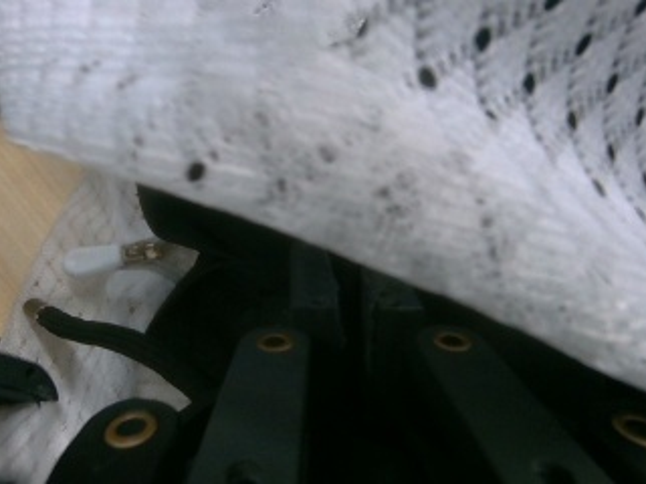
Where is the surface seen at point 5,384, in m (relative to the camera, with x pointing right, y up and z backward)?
(-0.092, -0.041, -0.120)

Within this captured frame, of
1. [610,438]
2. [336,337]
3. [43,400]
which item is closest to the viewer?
[610,438]

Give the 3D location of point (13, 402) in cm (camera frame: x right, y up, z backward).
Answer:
(-8.5, -4.4, -11.4)

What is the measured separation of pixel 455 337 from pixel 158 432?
45mm

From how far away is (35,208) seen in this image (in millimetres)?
158

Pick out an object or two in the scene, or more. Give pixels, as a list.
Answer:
- black garment [200, 303]

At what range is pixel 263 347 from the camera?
0.225 ft

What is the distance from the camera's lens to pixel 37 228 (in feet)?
0.507

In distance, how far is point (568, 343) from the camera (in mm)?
71

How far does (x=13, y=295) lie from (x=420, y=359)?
142 mm

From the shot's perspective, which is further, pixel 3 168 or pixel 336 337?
pixel 3 168

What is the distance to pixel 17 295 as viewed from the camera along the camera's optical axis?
0.467 ft

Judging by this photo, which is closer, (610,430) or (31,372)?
(610,430)

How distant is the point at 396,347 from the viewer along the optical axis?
7.4 cm

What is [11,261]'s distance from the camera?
0.147m

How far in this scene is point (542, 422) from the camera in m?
0.053

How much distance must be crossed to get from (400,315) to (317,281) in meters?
0.017
